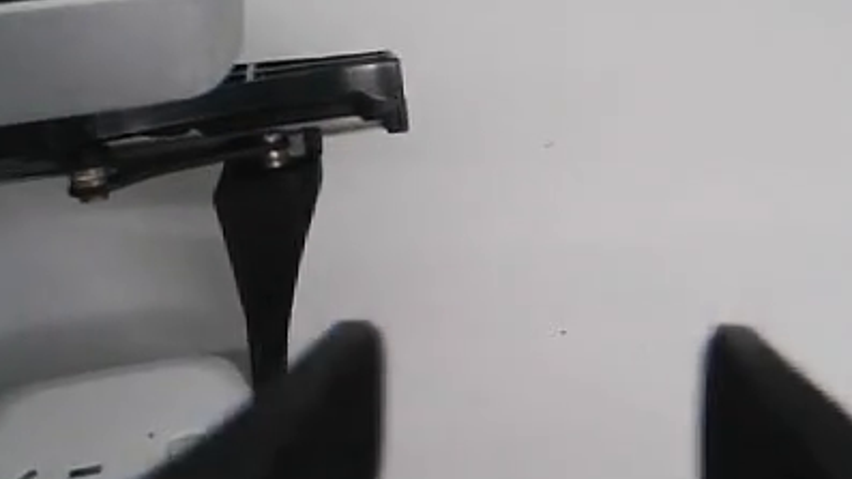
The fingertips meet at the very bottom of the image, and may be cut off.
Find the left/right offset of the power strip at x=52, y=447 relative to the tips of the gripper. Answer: left: 11.9 centimetres
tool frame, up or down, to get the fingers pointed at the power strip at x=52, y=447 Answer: down
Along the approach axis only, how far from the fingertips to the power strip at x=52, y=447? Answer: 12.3 centimetres
